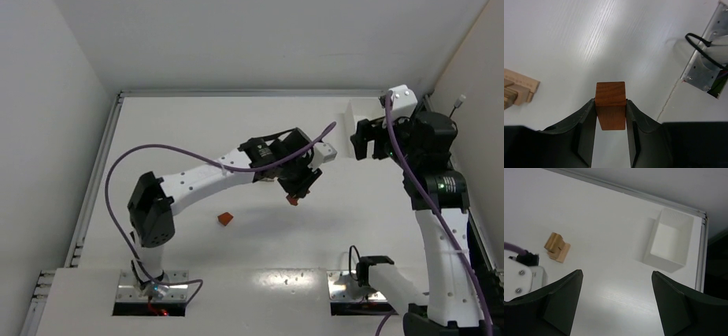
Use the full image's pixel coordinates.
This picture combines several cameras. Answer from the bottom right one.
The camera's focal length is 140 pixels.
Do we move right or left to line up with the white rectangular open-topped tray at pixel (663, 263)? Right.
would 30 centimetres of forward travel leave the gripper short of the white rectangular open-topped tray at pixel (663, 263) No.
